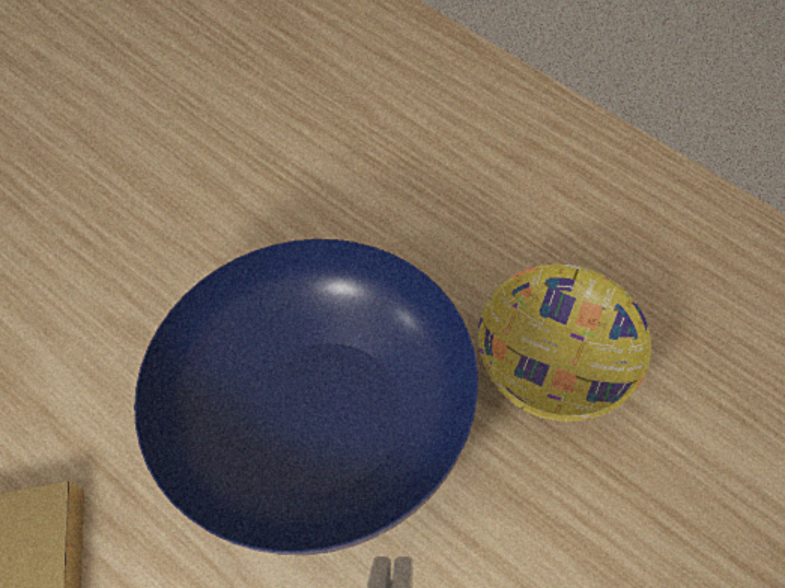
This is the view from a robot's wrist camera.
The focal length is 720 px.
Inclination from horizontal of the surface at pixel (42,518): 0°
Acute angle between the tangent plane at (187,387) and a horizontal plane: 44°
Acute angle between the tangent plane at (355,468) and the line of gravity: 90°
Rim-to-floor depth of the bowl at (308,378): 6cm
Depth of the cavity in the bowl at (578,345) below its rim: 3cm
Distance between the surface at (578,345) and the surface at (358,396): 16cm
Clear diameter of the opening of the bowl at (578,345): 11cm
